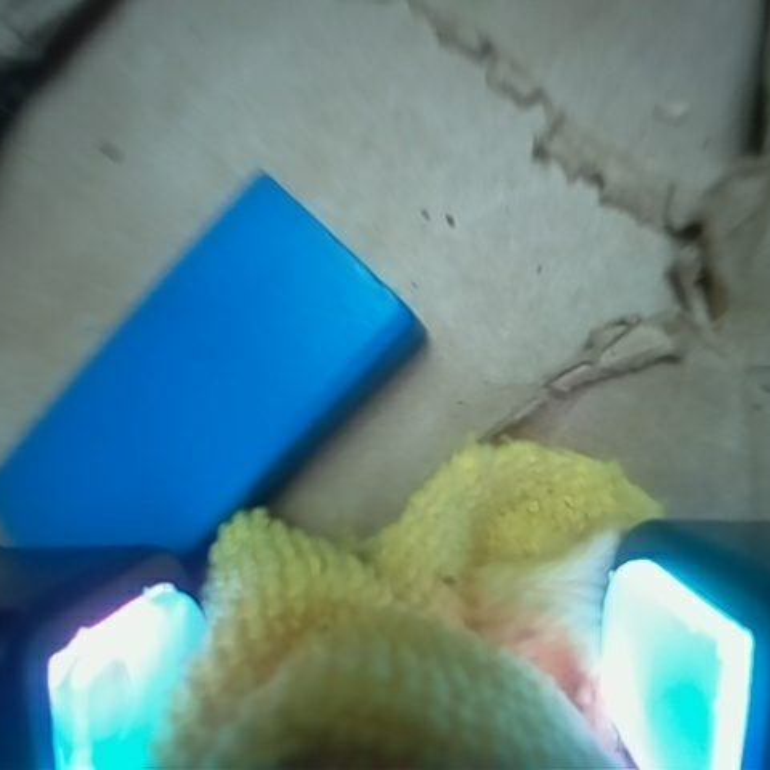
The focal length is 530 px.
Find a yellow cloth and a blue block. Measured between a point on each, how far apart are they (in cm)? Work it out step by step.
Yellow cloth: pixel (474, 602), depth ≈ 6.9 cm
Blue block: pixel (263, 337), depth ≈ 6.7 cm
Offset in the image plane ≈ 4.4 cm
Depth offset = 6.9 - 6.7 = 0.2 cm
Total distance = sqrt(offset in the image plane^2 + depth offset^2) = sqrt(4.4^2 + 0.2^2) = 4.4 cm
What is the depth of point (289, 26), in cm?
8.4
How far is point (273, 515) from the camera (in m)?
0.080
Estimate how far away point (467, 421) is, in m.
0.075
